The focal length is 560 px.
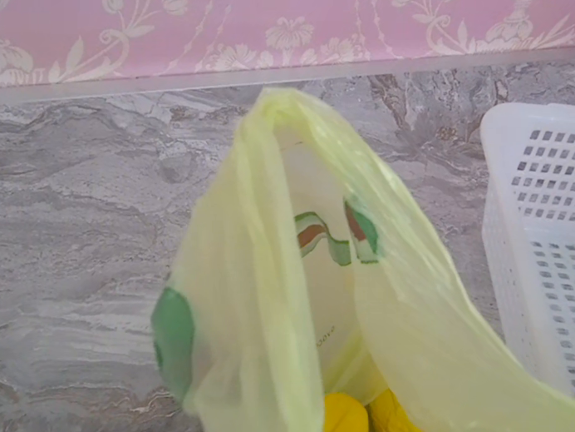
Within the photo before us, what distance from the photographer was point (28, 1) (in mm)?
479

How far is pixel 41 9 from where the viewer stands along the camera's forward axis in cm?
48.7

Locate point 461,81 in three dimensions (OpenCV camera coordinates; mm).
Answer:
(193, -140, 601)

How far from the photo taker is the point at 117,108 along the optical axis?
0.51 meters

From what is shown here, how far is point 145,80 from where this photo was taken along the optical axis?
1.757 ft

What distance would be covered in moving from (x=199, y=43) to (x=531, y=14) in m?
0.39

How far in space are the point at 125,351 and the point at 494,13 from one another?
51.3 cm

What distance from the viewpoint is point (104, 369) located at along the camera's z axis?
37.8 centimetres

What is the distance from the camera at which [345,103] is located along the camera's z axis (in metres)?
0.56

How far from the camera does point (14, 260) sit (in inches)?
16.38

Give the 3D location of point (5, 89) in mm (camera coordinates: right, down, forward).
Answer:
(-250, -107, 504)

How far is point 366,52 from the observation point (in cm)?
61.3

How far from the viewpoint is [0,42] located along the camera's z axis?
502mm

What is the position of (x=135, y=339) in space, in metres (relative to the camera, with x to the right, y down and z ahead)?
(-0.103, 0.077, 0.392)

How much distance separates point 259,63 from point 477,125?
23.4 centimetres
